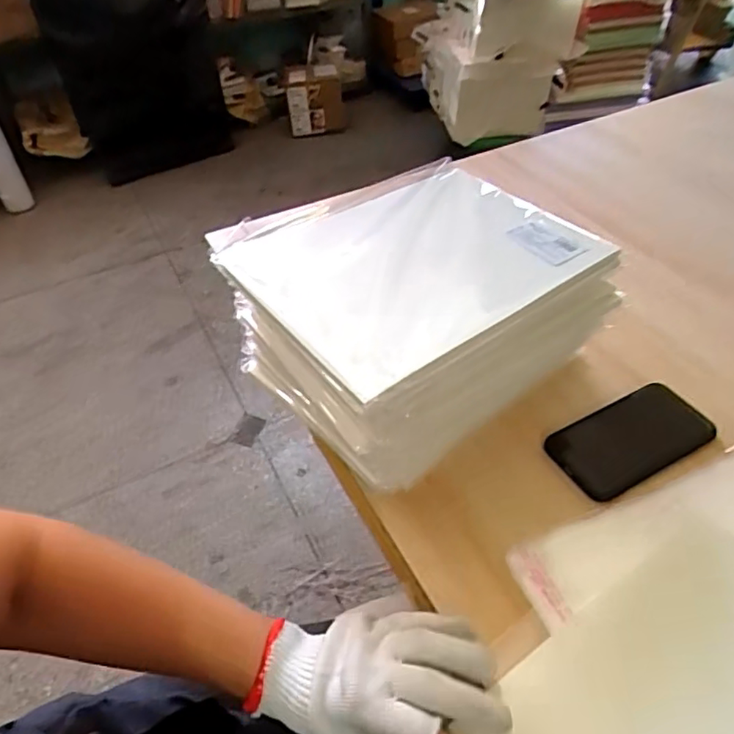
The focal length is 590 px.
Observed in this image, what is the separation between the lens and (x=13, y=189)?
2.39 metres

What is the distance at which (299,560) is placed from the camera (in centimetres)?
134.6

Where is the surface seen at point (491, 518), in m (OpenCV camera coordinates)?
(0.102, 0.124, 0.483)

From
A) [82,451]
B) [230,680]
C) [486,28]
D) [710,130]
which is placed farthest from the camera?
[486,28]

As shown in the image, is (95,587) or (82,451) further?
(82,451)

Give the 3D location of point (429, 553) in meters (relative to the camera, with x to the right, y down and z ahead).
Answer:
(0.050, 0.149, 0.471)

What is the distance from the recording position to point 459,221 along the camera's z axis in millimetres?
497

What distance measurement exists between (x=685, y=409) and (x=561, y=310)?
19.0cm

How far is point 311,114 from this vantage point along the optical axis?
2.71 meters

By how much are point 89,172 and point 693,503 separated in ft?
8.97

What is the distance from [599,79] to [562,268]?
2.10 meters

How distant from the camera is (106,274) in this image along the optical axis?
2.17 m

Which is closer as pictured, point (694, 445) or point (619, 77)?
point (694, 445)

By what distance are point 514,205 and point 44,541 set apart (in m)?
0.44

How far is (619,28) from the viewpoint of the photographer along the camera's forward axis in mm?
2087

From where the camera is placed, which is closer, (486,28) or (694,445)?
(694,445)

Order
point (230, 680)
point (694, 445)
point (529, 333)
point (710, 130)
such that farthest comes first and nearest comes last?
point (710, 130) → point (694, 445) → point (529, 333) → point (230, 680)

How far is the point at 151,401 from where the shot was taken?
169.7 cm

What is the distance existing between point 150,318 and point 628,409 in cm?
168.0

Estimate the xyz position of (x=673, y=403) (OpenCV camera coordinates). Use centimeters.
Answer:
(29.3, 3.5, 56.3)

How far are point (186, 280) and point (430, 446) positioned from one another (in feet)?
5.77

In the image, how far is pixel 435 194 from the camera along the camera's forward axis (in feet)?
1.73

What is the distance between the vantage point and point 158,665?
0.40 m
